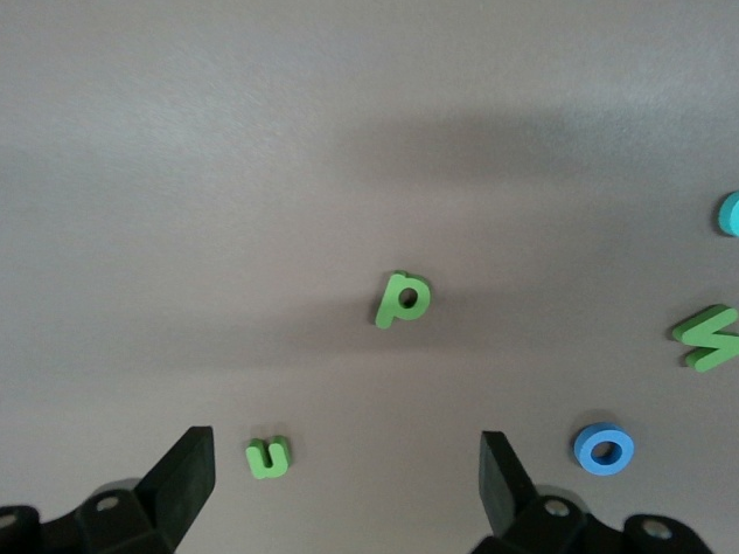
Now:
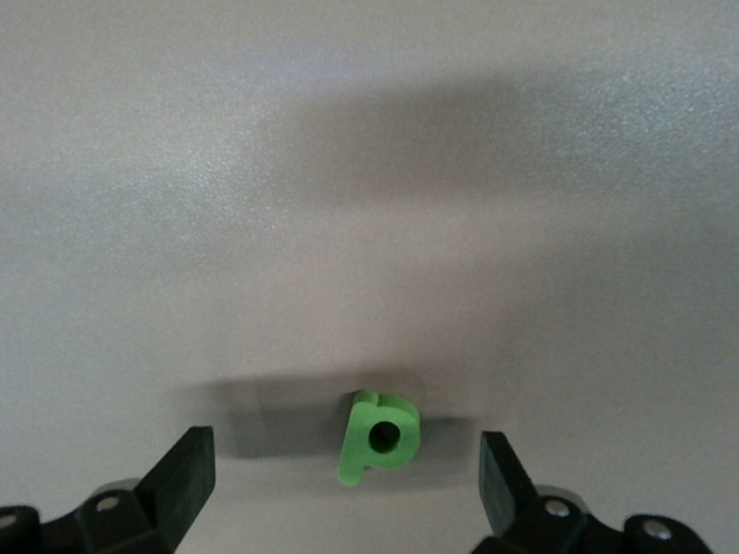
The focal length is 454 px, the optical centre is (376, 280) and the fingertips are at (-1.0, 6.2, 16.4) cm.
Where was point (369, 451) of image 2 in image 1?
[398, 307]
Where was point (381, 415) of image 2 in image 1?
[407, 283]
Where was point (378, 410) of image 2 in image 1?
[406, 280]
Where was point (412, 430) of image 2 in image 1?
[425, 293]
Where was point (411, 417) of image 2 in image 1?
[426, 286]
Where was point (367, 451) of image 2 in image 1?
[396, 307]
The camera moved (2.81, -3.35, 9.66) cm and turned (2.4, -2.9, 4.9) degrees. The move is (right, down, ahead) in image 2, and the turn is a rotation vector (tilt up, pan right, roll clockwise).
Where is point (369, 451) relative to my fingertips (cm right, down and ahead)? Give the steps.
Match in image 1: (398, 307)
Lens distortion: small
Corrected for the turn = (398, 307) rotated by (-2.4, 2.9, -4.9) degrees = (424, 323)
Shift in y = 323 - 451 = -128 px
Pixels from centre = 323 - 280 = 43 px
Depth = (focal length · move down - pixels from centre · move ahead) / shift = (454 · (-3.35) - 43 · 9.66) / (-128) = (-1520.9 - 415.38) / (-128) = -1936.28 / (-128) = 15.1 cm
Right of the camera = (x - centre x) · depth / focal length = (369 - 376) · 15.1 / 454 = -0.2 cm
Down from the camera = (y - centre y) · depth / focal length = (451 - 280) · 15.1 / 454 = 5.7 cm
From the fingertips = (right, down, depth) - fingertips = (-0.2, 5.7, 15.1) - (-1.0, 6.2, 16.4) = (0.8, -0.5, -1.3) cm
Would the fingertips close on that exact spot? yes
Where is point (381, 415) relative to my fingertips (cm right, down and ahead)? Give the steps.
Match in image 1: (407, 283)
Lens distortion: small
Corrected for the turn = (407, 283) rotated by (-2.4, 2.9, -4.9) degrees = (431, 298)
Shift in y = 298 - 415 = -117 px
Pixels from centre = 298 - 280 = 18 px
Depth = (focal length · move down - pixels from centre · move ahead) / shift = (454 · (-3.35) - 18 · 9.66) / (-117) = (-1520.9 - 173.88) / (-117) = -1694.78 / (-117) = 14.5 cm
Right of the camera = (x - centre x) · depth / focal length = (381 - 376) · 14.5 / 454 = 0.2 cm
Down from the camera = (y - centre y) · depth / focal length = (415 - 280) · 14.5 / 454 = 4.3 cm
From the fingertips = (right, down, depth) - fingertips = (0.2, 4.3, 14.5) - (-1.0, 6.2, 16.4) = (1.2, -1.9, -1.9) cm
Would the fingertips close on that exact spot? no
